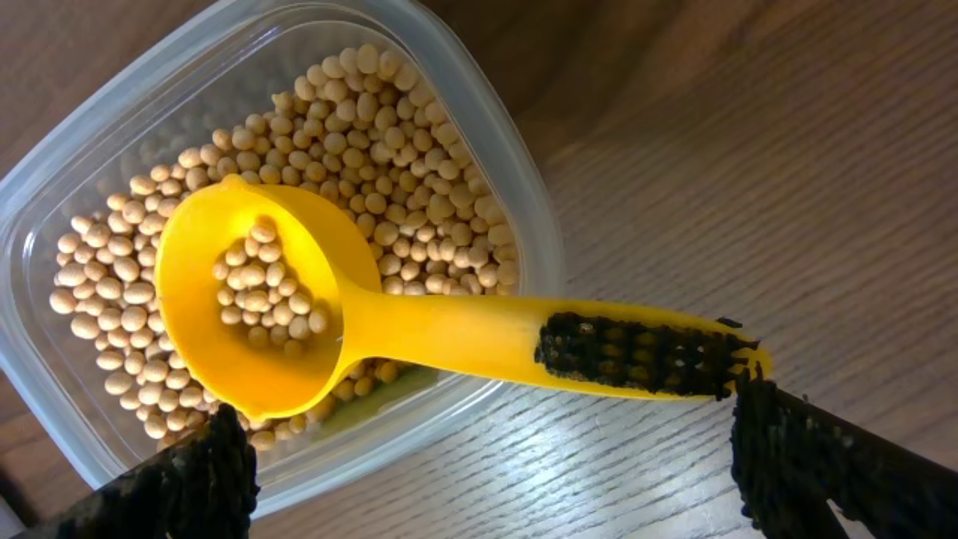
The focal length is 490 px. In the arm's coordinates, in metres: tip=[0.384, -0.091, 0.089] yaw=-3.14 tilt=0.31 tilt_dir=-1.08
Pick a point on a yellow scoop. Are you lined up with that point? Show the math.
Yellow scoop: pixel (460, 334)
Spot straight below the gripper: (492, 384)
Error right in the image ~ -0.008 m
Error up in the image ~ 0.015 m
Image right, in the arm's axes = (cos(yaw), sin(yaw)) = (cos(-3.14), sin(-3.14)) = (-1.000, -0.002)
Image up, in the arm's axes = (-sin(yaw), cos(yaw)) = (0.002, -1.000)
Move = error right * image right + error up * image up = -0.008 * (-1.000, -0.002) + 0.015 * (0.002, -1.000) = (0.008, -0.015) m
Target = tip + move = (0.384, -0.091) + (0.008, -0.015) = (0.392, -0.106) m
Distance to move = sqrt(0.008**2 + (-0.015)**2) = 0.017 m
Lined up (within 0.02 m)? 0.017 < 0.02, so yes
